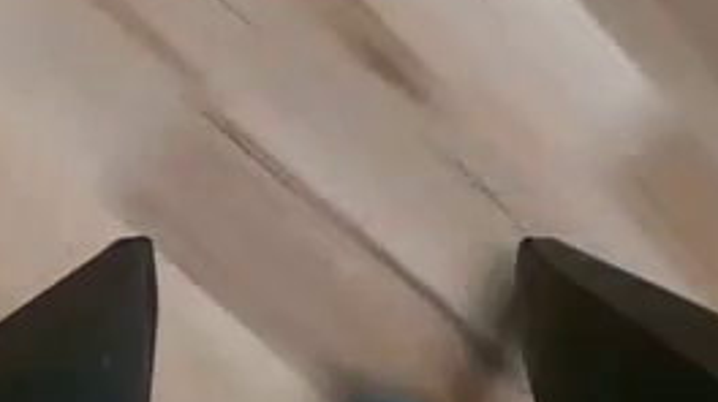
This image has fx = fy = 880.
> Please tell me the depth of point (276,275) as seen from the camera. Use mm. No need to be exact. Leave out the unit.
251
> For this image, determine the depth of point (537,262). Use mm. No need to be exact. Leave out the unit.
105
> Let me know the depth of point (428,44). Use mm. No need to be exact. Leave out the unit.
247
> is the camera less than 100 mm away from point (428,93)
Return a boolean.
false
> I'd like the distance from the camera to point (338,44). Use mm. No need to be exact. Leave out the unit.
239
> Okay, point (91,175) versus point (561,196): which one's closer to the camera?
point (91,175)
